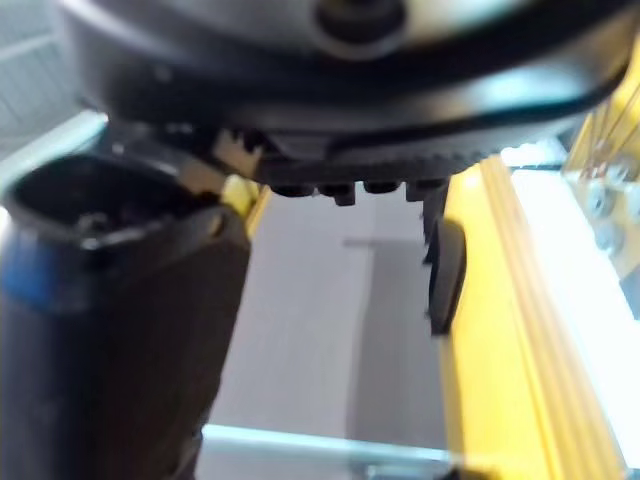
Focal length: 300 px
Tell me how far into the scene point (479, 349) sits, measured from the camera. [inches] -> 14 inches
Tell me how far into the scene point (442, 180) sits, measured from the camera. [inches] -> 3 inches
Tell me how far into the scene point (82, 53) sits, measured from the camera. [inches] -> 2 inches
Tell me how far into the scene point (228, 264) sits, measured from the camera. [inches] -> 3 inches
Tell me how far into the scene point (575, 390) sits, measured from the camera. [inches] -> 8 inches
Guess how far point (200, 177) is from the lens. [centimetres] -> 6 centimetres
